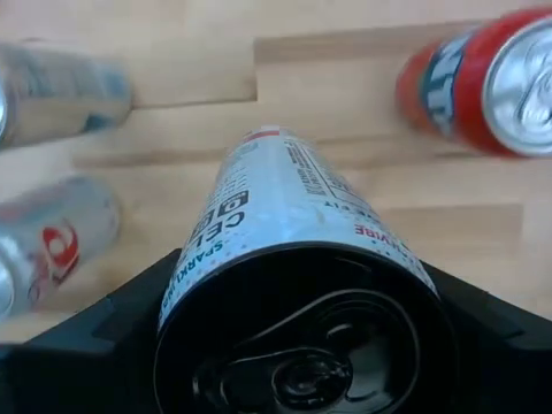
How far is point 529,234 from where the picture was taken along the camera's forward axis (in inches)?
12.10

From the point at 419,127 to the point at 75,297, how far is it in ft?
1.083

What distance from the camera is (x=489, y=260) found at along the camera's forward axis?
0.315 m

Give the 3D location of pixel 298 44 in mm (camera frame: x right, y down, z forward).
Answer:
(16, -117, 268)

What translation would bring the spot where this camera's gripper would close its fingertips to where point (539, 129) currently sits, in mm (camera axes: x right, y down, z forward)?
(103, -50, 47)

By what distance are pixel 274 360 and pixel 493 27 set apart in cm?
16.6

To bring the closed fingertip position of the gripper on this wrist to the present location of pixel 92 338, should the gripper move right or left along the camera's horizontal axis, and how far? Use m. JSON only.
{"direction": "left", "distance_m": 0.034}

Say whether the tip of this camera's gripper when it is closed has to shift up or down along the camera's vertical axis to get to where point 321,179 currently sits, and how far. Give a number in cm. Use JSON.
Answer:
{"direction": "up", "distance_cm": 2.6}

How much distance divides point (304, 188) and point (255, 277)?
34 mm

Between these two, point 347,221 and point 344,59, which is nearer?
point 347,221

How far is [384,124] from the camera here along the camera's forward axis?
28.4cm

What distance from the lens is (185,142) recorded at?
29.1 centimetres

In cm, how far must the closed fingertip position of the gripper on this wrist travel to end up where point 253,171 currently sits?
3.2

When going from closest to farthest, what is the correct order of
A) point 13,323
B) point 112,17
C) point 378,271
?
1. point 378,271
2. point 112,17
3. point 13,323

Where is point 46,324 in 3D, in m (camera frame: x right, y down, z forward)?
(-0.204, 0.105, 0.319)

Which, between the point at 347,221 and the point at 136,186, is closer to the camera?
the point at 347,221

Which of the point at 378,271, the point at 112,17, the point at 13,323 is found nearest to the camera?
the point at 378,271

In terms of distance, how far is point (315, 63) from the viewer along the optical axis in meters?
0.272

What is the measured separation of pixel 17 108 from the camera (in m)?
0.160

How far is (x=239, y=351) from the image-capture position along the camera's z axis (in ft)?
0.227

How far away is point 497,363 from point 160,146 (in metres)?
0.274

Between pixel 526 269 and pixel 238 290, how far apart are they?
33.0 centimetres

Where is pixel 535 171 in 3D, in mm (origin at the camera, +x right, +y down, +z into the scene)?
(197, -27, 292)

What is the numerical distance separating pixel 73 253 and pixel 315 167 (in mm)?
190

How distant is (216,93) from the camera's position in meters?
0.279

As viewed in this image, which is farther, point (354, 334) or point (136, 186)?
point (136, 186)

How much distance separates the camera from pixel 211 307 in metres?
0.067
